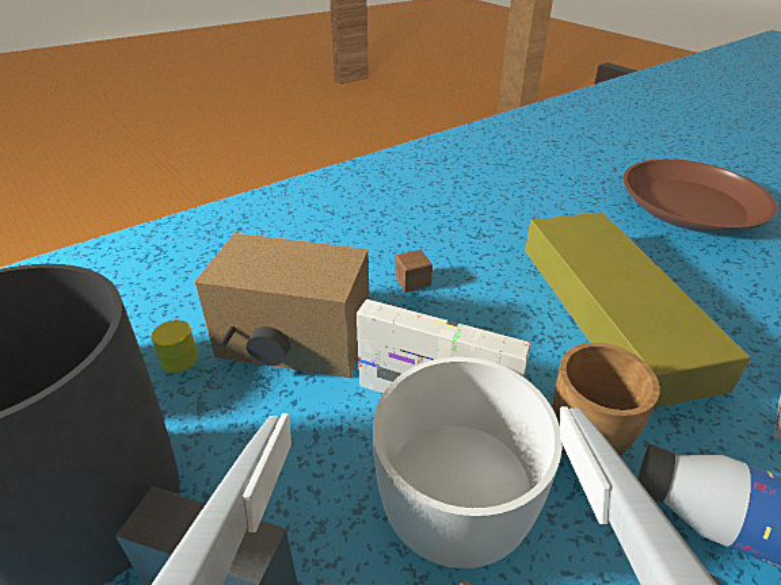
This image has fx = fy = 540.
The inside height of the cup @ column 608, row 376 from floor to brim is 57 mm.
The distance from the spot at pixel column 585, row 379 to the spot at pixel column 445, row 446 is 103 mm.
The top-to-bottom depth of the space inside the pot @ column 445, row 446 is 57 mm.
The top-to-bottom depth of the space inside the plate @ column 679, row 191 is 18 mm.
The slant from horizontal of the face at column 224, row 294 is 90 degrees.
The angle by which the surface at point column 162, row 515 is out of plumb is 90 degrees.
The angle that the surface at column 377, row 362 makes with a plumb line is 0 degrees.
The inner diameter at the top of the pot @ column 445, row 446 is 95 mm.
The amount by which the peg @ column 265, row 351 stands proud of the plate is 10 mm.
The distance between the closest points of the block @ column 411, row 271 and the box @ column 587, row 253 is 107 mm.
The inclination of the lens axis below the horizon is 39 degrees.
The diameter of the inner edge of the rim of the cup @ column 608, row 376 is 50 mm.
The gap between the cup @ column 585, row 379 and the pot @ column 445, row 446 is 16 mm.
